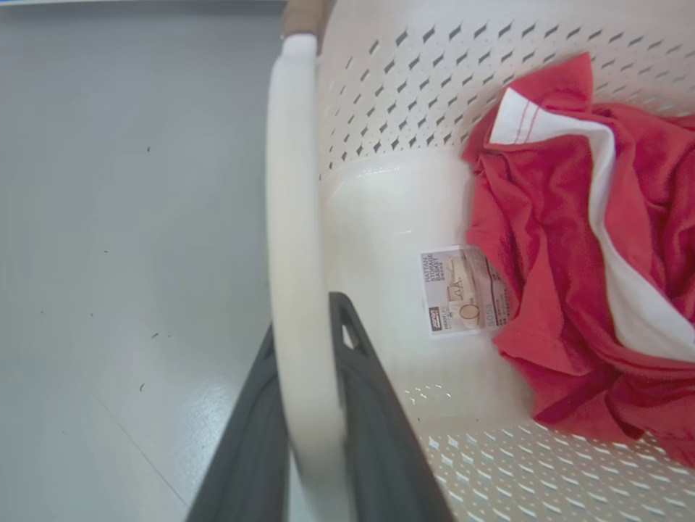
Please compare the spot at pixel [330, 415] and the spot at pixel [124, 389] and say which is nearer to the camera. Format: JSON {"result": "spot at pixel [330, 415]"}
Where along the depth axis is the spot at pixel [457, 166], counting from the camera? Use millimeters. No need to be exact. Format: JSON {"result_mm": 236}
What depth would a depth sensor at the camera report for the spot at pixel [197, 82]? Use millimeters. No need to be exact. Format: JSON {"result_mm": 210}
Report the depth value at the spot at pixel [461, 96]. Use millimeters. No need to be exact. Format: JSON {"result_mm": 195}
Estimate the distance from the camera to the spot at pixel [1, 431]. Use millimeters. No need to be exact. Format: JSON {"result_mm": 173}
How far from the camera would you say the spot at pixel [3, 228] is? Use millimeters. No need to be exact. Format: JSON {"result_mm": 179}
